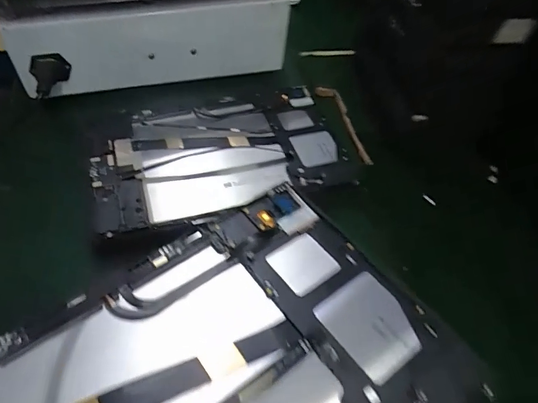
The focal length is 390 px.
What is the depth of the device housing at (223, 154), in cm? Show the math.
Edges: (92, 219), (357, 167)
Actual size ≈ 26.5 cm
Size in pixels = √((357 − 92)² + (219 − 167)²) = 270 px
Distance from the camera = focal length × actual size / size in pixels = 390 × 26.5 / 270 = 38.3 cm
